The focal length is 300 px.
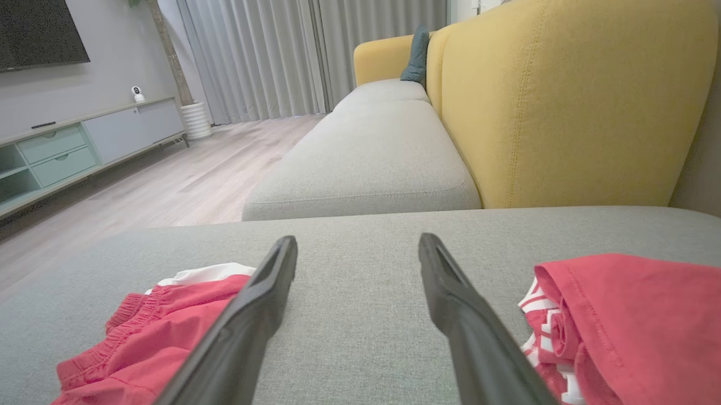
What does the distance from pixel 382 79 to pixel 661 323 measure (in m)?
2.81

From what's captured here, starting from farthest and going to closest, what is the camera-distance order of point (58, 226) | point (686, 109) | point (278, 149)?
point (278, 149) > point (58, 226) > point (686, 109)

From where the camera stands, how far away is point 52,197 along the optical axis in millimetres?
2155

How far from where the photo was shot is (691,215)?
409mm

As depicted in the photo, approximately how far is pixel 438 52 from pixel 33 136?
7.835ft

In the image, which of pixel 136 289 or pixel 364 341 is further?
pixel 136 289

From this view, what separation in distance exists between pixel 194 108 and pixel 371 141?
3.06 metres

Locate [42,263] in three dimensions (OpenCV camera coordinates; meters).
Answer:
(-1.440, 0.275, 1.260)

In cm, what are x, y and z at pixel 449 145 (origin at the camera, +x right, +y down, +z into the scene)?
(25.2, -16.2, 87.1)

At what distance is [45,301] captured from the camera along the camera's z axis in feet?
1.27

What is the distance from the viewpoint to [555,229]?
0.39 m

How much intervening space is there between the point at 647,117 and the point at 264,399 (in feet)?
2.11

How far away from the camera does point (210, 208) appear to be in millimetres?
1548

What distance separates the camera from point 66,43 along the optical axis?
7.151 ft

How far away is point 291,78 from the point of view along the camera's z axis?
146.60 inches

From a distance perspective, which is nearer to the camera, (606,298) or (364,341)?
(606,298)

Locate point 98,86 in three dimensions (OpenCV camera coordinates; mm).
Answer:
(-2225, -990, 2485)

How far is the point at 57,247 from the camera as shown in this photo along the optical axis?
138.2 centimetres

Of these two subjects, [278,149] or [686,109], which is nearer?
[686,109]

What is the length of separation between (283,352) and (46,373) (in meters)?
0.26

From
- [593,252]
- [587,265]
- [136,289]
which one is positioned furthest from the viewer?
[136,289]

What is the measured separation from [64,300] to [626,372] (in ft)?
1.99

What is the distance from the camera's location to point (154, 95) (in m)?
3.06
